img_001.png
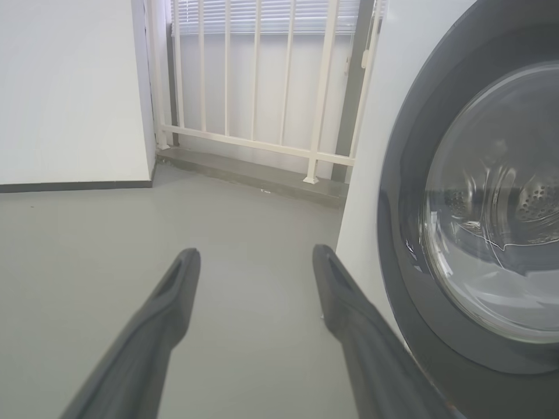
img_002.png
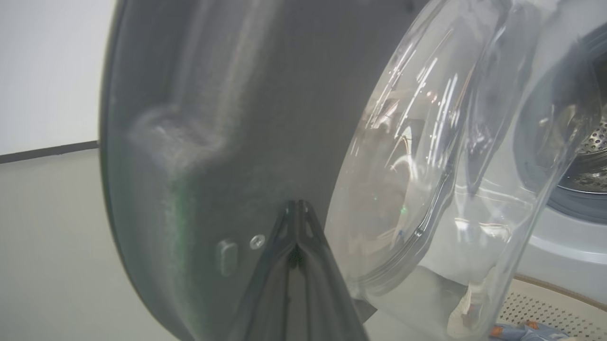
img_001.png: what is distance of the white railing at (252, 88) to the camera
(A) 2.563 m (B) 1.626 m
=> B
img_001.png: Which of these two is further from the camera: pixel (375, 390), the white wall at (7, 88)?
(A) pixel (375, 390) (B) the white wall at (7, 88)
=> B
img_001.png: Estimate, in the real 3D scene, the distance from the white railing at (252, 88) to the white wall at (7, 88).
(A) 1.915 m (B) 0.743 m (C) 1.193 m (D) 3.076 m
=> C
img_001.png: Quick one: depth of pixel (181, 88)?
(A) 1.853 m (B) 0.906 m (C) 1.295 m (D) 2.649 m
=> A
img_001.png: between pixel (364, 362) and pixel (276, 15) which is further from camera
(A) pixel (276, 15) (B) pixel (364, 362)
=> A
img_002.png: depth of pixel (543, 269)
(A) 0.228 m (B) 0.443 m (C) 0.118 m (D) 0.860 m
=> B
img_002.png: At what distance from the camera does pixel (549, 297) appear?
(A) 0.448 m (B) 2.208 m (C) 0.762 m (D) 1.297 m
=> A
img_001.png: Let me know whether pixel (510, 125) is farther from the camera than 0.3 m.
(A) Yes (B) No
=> A
